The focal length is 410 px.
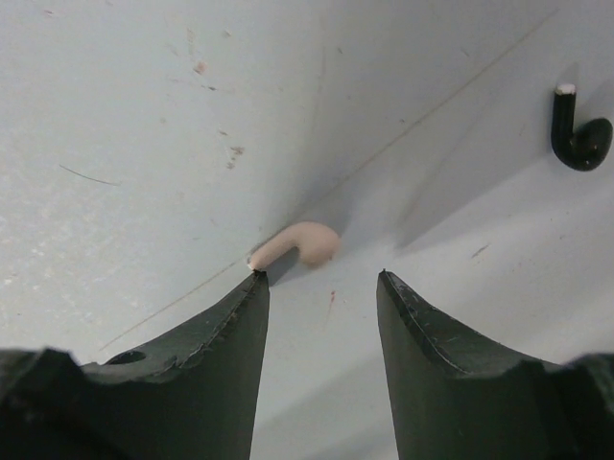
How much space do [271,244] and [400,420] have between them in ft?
0.225

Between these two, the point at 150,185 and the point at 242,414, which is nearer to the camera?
the point at 242,414

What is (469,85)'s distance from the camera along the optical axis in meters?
0.123

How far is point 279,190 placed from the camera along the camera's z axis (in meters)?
0.131

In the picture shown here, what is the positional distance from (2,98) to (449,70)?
0.118 metres

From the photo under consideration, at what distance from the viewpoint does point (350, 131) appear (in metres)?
0.125

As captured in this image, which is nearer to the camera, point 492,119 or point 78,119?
point 78,119

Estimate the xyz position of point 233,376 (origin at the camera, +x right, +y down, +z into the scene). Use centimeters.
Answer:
(-1.6, 3.2, 9.0)

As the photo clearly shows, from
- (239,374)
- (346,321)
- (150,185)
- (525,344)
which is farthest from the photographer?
(525,344)

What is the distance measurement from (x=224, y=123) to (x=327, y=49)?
34 millimetres

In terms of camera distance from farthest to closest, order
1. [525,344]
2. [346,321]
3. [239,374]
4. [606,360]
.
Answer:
[525,344]
[346,321]
[239,374]
[606,360]

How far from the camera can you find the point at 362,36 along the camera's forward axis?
0.359 feet

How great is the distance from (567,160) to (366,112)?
0.243ft

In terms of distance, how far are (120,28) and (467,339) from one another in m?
0.106

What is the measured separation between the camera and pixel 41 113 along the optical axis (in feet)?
0.348

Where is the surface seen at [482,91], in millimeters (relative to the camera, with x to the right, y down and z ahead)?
(54, -43, 125)

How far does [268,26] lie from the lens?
0.341ft

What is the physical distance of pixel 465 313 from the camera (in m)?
0.187

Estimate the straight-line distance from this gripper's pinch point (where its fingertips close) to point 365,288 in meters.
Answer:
0.024

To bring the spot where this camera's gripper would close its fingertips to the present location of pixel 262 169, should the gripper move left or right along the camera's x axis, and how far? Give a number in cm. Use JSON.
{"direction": "left", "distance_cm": 1.9}

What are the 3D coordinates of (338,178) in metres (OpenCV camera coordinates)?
(0.010, -0.017, 0.133)

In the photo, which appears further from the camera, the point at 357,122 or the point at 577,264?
the point at 577,264

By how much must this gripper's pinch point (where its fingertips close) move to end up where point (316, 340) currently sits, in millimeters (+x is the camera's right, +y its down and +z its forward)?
(-2, 30, 28)

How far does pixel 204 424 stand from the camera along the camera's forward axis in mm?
70

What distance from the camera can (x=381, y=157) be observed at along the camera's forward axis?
0.131 m

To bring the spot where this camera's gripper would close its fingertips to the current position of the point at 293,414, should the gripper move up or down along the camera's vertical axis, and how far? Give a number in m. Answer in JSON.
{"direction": "down", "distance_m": 0.075}

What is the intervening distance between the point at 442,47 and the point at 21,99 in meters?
0.111
